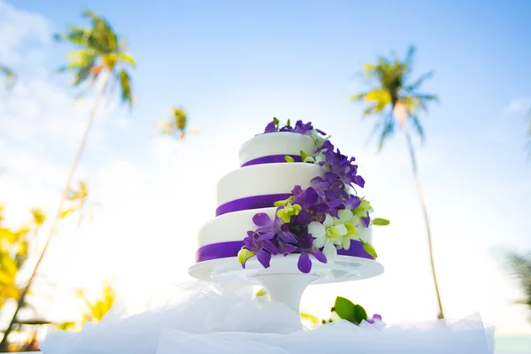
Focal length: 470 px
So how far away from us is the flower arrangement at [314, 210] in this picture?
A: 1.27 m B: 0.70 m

B

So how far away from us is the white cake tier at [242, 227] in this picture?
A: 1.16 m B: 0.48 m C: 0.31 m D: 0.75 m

D

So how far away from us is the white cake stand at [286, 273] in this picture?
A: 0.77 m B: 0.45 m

A

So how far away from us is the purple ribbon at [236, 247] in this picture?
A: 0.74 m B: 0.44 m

A

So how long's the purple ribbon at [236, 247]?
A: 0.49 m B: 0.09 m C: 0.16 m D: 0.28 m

D

